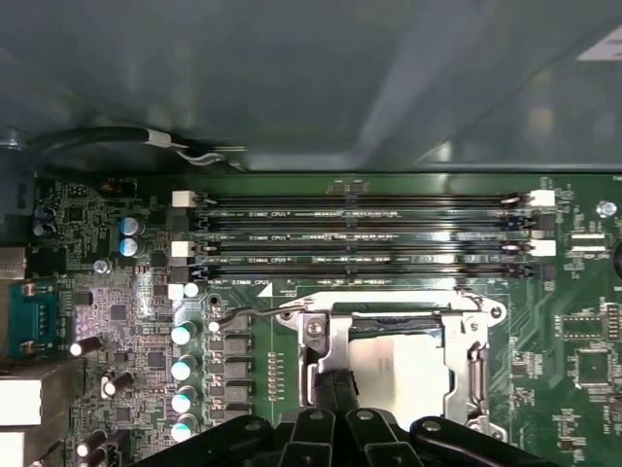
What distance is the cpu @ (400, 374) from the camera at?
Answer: 6.6 in
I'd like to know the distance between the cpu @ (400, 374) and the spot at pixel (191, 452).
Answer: 4.1 in
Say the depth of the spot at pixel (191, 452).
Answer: 3.5 in
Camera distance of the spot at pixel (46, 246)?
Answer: 6.8 in
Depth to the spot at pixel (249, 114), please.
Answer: 4.4 in
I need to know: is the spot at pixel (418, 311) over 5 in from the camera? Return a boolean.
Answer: True
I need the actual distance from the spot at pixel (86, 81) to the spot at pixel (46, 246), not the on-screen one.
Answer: 4.5 in
